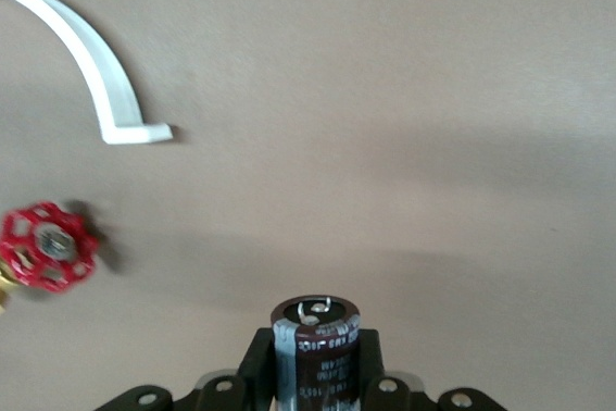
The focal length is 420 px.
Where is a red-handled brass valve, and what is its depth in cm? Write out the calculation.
Position in the image: (46, 247)
Edges: (28, 208), (51, 292)
Apparent size = sqrt((51 - 28)^2 + (292 - 208)^2) = 87 px
True size: about 4.6 cm
Depth = focal length * true size / apparent size = 420 * 4.6 / 87 = 22.2 cm
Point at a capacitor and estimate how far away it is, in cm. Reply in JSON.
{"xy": [315, 327], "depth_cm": 13.1}
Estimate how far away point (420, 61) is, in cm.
22.6
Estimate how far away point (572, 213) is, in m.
0.24
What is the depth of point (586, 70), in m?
0.23
